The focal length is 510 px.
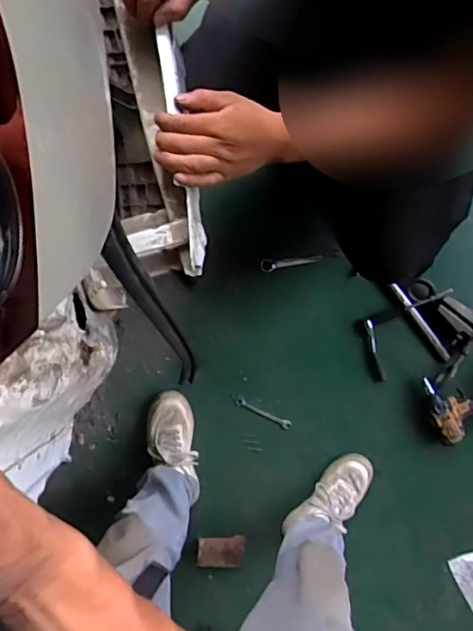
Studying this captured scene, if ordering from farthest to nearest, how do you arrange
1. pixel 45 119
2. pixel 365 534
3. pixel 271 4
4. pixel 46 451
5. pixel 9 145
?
pixel 365 534
pixel 271 4
pixel 46 451
pixel 45 119
pixel 9 145

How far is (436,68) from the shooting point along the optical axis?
721 mm

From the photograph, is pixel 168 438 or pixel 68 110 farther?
pixel 168 438

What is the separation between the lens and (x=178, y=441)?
1.100 meters

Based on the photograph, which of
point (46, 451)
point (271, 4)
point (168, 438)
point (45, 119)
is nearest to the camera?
point (45, 119)

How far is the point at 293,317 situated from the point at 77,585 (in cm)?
93.9

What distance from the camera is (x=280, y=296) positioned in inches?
46.30

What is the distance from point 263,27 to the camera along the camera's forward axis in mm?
777

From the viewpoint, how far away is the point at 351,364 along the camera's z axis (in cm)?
117.1

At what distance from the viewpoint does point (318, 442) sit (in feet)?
3.786

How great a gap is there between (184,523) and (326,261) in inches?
25.31

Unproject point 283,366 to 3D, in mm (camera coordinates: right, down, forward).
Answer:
(108, 119, 1164)

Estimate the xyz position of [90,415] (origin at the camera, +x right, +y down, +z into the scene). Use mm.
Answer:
(-331, 231, 1175)

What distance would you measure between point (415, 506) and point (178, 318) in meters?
0.725

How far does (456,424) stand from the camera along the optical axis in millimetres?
1109

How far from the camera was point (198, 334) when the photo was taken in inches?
45.85

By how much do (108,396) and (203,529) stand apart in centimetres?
39.0

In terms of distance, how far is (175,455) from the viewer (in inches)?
42.96

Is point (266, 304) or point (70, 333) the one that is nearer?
point (70, 333)

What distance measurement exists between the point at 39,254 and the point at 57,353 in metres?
0.198

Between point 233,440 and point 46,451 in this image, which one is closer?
point 46,451

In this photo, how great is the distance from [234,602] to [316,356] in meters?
0.607

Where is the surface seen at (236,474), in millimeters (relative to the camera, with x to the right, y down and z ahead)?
(-1, 378, 1189)
